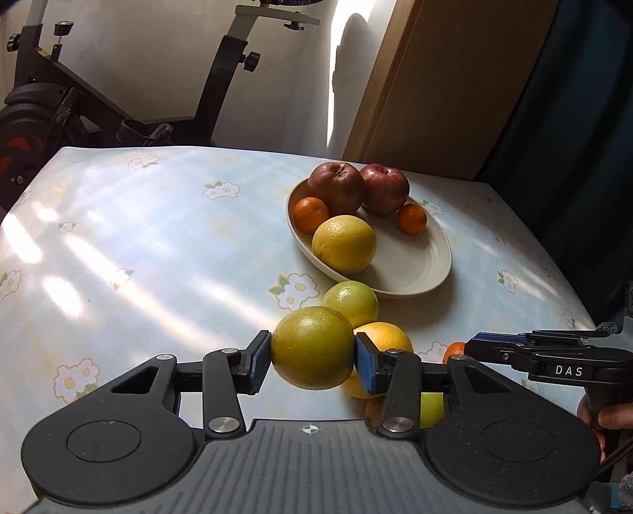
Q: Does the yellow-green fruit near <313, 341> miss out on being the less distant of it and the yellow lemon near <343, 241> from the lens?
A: No
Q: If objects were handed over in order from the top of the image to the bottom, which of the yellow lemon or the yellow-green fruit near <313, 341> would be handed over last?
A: The yellow-green fruit
